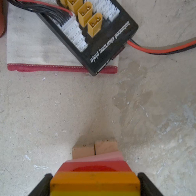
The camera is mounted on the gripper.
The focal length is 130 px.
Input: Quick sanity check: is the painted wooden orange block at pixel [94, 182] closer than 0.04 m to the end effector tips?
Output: Yes
